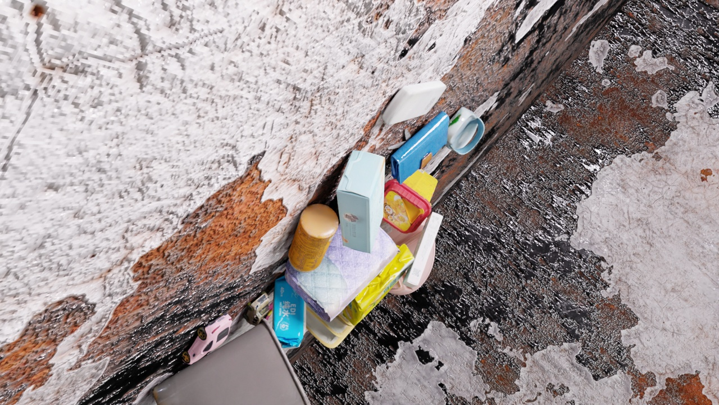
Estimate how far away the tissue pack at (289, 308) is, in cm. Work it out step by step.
Endpoints: (284, 276), (284, 348)
True size ≈ 13.9 cm
Size in pixels = 348 - 276 = 72 px
Focal length ≈ 520 px
Distance from the camera = focal length · true size / size in pixels = 520 · 13.9 / 72 = 100.4 cm
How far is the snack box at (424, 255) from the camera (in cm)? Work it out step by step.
Endpoints: (437, 213), (409, 287)
True size ≈ 16.9 cm
Size in pixels = √((437 - 409)² + (287 - 213)²) = 79 px
Distance from the camera = focal length · true size / size in pixels = 520 · 16.9 / 79 = 111.2 cm
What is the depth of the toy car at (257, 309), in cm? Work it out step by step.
Endpoints: (271, 296), (247, 321)
True size ≈ 6.6 cm
Size in pixels = √((271 - 247)² + (321 - 296)²) = 35 px
Distance from the camera = focal length · true size / size in pixels = 520 · 6.6 / 35 = 98.1 cm
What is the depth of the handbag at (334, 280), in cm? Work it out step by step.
Endpoints: (305, 301), (380, 227)
True size ≈ 19.7 cm
Size in pixels = √((380 - 305)² + (301 - 227)²) = 105 px
Distance from the camera = focal length · true size / size in pixels = 520 · 19.7 / 105 = 97.6 cm
